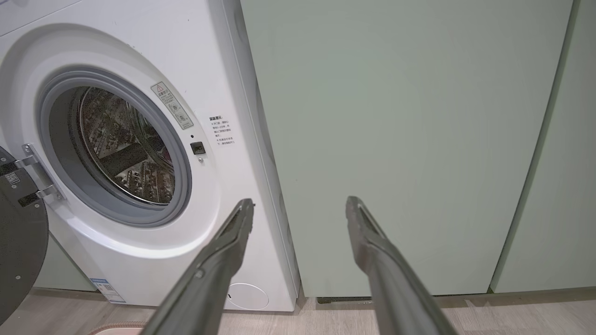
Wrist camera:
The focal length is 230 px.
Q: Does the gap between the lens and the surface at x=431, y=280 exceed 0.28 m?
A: yes
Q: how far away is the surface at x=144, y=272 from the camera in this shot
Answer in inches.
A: 22.9 in
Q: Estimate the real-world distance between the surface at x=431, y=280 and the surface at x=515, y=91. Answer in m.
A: 0.394 m
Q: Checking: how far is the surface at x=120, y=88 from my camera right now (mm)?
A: 371 mm
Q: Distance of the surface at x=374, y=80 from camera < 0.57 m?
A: yes
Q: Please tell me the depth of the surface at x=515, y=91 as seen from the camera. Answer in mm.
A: 308 mm
